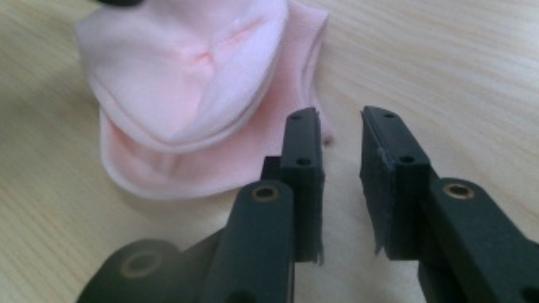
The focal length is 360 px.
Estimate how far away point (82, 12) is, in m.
0.175
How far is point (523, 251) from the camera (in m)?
0.052
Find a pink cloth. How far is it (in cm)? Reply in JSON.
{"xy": [201, 57], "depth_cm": 13.2}
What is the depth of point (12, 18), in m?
0.175
